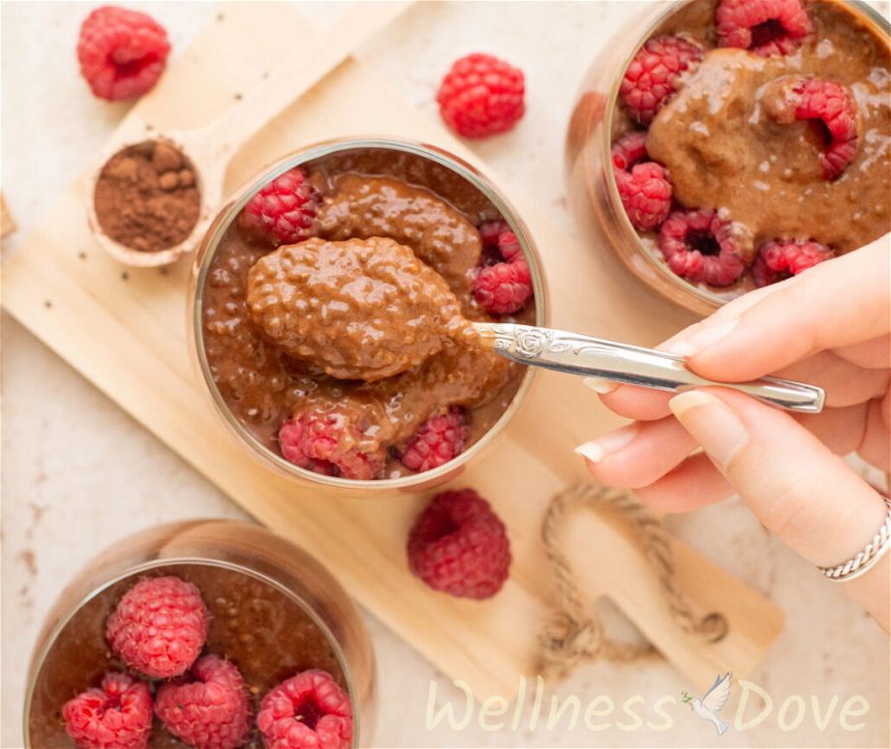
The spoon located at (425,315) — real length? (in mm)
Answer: 113 mm
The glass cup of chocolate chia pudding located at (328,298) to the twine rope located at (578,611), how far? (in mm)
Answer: 114 mm
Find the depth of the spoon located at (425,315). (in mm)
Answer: 279 mm
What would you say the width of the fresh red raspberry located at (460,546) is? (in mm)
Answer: 24 mm
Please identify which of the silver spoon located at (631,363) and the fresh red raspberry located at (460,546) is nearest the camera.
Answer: The silver spoon
